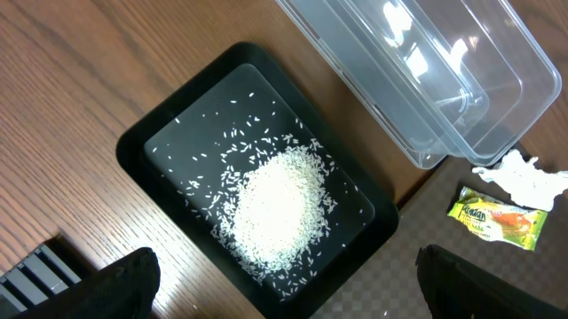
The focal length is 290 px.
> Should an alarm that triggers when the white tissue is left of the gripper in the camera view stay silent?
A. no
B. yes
B. yes
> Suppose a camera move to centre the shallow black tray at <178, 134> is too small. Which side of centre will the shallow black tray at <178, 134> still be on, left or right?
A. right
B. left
B. left
